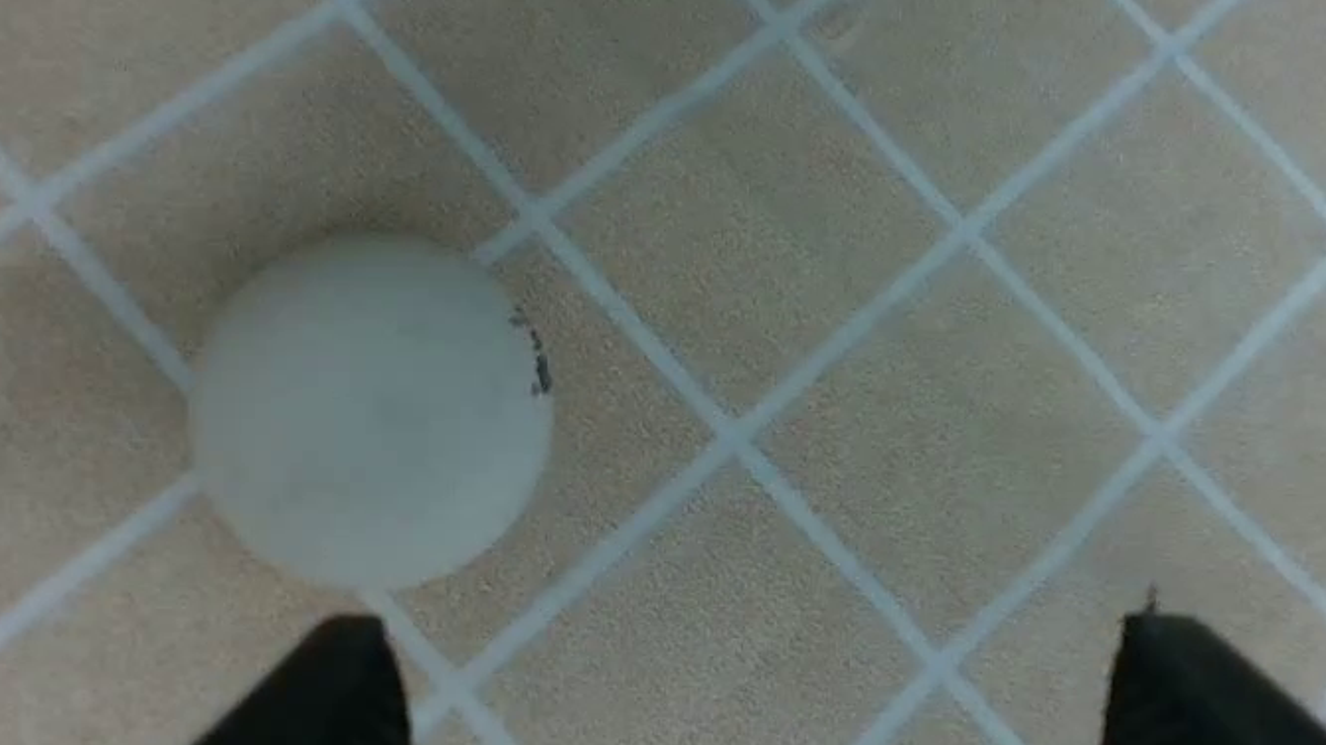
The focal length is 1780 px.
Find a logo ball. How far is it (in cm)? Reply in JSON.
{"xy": [370, 410], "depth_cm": 18.0}
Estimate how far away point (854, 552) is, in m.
0.225
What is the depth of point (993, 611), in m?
0.226
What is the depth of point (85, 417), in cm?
20.9
